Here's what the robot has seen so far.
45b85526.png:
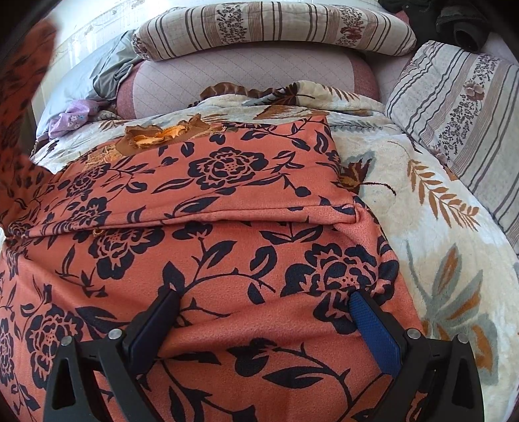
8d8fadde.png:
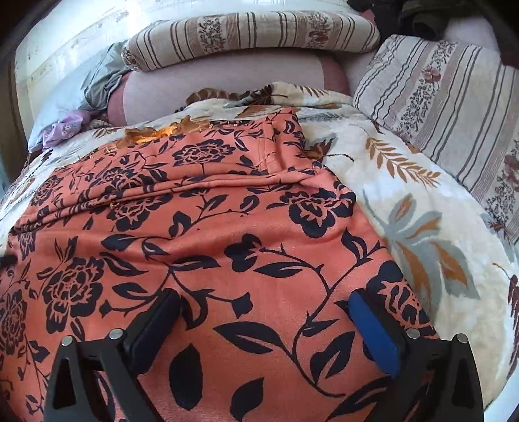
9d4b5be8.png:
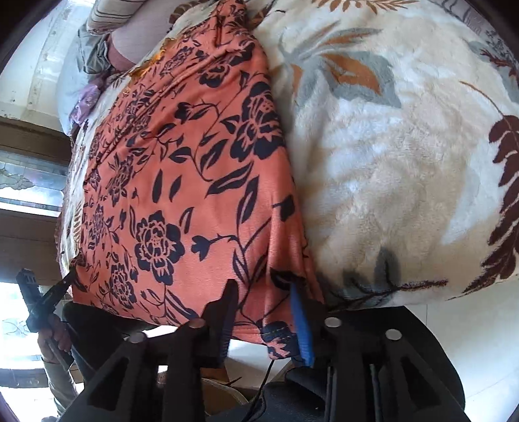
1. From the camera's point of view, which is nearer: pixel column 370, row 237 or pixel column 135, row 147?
Pixel column 370, row 237.
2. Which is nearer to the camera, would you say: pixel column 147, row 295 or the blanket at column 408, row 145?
The blanket at column 408, row 145.
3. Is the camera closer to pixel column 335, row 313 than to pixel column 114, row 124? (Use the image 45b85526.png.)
Yes.
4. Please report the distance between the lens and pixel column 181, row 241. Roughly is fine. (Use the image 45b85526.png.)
5 inches.
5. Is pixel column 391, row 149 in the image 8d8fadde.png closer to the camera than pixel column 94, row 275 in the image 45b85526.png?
No.
